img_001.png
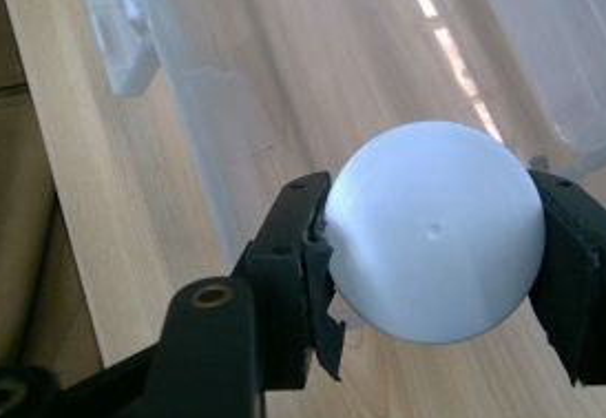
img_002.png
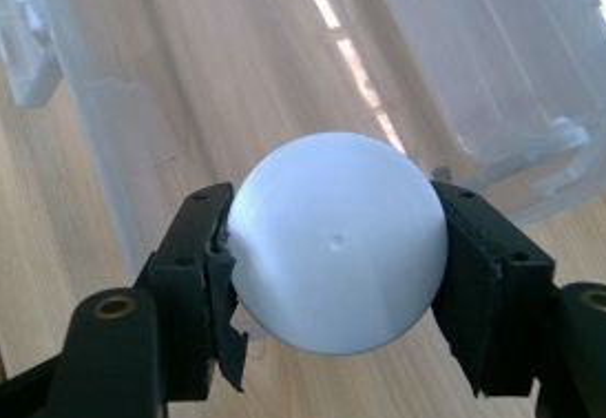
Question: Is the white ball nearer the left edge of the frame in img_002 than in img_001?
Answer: yes

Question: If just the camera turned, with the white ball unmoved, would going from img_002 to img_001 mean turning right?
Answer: no

